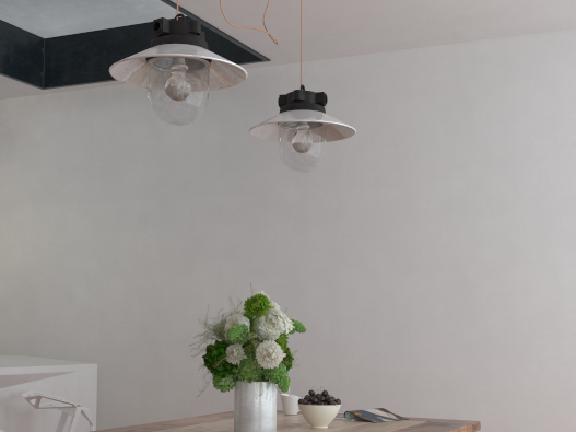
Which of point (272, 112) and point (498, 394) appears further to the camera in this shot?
point (272, 112)

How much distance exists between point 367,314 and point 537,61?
1.49 m

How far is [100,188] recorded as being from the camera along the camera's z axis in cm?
577

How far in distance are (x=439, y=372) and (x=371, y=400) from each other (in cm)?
39

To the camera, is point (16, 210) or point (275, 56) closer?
point (275, 56)

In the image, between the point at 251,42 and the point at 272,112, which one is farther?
the point at 272,112

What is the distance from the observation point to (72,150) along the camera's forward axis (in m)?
5.88

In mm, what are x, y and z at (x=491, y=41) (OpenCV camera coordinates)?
(998, -857, 4881)

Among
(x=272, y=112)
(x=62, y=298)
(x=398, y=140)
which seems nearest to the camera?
(x=398, y=140)

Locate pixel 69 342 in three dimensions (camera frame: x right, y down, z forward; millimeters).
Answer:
(-1313, 761, 5741)

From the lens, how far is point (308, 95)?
3.36 meters

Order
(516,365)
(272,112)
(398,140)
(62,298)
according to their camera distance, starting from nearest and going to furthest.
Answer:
1. (516,365)
2. (398,140)
3. (272,112)
4. (62,298)

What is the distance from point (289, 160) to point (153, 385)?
2.54 meters

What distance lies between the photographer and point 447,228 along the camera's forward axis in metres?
4.86

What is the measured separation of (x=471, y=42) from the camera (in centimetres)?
492

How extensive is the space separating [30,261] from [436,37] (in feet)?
9.20

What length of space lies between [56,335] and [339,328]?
1837mm

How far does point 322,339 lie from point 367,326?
258 mm

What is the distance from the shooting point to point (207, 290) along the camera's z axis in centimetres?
539

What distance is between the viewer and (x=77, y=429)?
4862mm

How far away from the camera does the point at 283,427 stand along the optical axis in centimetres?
321

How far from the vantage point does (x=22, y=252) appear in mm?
5963

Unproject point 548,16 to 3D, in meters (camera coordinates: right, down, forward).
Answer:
(1.19, -0.91, 4.55)
